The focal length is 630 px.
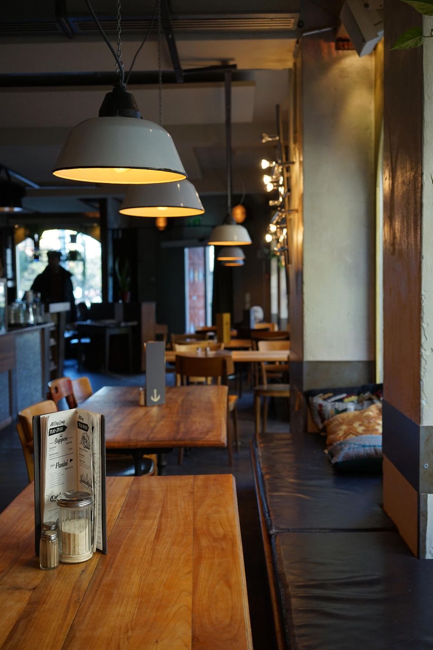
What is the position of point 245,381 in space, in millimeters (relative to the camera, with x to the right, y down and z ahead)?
(474, 910, 10180)

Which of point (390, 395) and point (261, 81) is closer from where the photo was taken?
point (390, 395)

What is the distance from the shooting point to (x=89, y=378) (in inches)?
436

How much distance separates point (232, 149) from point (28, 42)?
509 cm

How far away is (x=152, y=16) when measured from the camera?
13.8ft

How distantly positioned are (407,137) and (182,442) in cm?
156

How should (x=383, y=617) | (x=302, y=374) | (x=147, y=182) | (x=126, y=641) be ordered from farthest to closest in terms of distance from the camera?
(x=302, y=374), (x=147, y=182), (x=383, y=617), (x=126, y=641)

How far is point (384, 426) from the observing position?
290 centimetres

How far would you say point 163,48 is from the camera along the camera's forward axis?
4770mm

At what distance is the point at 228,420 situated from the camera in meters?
5.03

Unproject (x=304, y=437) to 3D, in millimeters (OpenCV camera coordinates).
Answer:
(612, 780, 4344)

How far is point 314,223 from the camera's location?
4641mm

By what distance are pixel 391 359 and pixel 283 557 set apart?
1.00m

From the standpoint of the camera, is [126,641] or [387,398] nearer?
[126,641]

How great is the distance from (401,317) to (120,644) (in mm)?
1836

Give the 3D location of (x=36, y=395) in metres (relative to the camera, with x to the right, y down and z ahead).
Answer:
(-2.26, 0.89, 7.87)

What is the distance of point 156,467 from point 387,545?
62.3 inches

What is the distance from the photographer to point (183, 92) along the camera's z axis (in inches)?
245

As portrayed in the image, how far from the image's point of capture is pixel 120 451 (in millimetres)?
3502

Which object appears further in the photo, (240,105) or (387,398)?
(240,105)

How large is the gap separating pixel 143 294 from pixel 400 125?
486 inches

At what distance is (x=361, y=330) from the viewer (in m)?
4.70

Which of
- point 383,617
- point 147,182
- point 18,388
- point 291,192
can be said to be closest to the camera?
point 383,617
